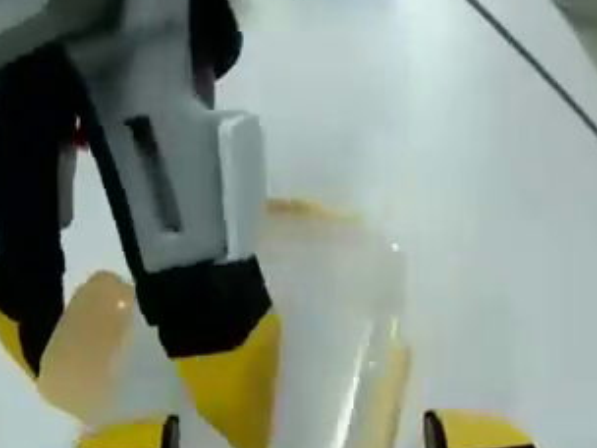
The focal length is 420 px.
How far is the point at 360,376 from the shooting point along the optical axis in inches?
8.09

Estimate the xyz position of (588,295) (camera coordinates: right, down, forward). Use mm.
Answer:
(179, 45, 210)

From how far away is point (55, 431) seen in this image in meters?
0.197

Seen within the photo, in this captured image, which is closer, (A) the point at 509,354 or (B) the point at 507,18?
(A) the point at 509,354

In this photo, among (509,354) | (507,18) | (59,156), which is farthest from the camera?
(507,18)

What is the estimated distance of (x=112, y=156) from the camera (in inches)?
3.29

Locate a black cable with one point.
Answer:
(541, 67)

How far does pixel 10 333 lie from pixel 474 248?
0.249 metres

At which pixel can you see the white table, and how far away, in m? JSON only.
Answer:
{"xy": [488, 201], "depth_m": 0.269}

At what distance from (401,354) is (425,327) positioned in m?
0.022

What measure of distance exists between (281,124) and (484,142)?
17.1 cm

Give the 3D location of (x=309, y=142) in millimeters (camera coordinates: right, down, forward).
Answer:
(9, -65, 331)

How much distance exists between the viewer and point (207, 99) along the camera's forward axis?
90 millimetres

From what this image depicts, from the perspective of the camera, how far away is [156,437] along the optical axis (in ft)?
0.288

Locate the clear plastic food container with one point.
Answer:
[321, 309]

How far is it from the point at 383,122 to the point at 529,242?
0.157m

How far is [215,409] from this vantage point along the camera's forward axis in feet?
0.341

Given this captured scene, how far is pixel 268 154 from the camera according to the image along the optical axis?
328 millimetres

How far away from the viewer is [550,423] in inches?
6.64

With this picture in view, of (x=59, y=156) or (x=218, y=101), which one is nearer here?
(x=59, y=156)
